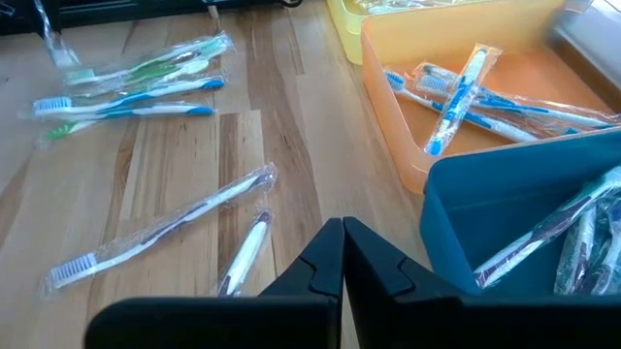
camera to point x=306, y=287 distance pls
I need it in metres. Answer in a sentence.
Point x=306, y=287 appears at a camera distance of 0.06 meters.
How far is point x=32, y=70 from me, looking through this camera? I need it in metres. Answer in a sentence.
Point x=32, y=70 appears at a camera distance of 0.39 meters.
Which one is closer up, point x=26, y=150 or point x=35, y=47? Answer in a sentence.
Of the two, point x=26, y=150 and point x=35, y=47, the one nearest the camera is point x=26, y=150.
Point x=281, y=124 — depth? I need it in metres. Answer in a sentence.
The camera sees point x=281, y=124 at a depth of 0.33 meters.
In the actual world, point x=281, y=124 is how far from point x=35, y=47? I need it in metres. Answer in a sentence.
Point x=281, y=124 and point x=35, y=47 are 0.37 meters apart.
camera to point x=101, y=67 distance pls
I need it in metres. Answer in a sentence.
The camera is separated from point x=101, y=67 by 0.39 meters.
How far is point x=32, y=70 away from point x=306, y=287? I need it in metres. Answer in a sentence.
Between point x=32, y=70 and point x=306, y=287, the distance is 0.51 meters.
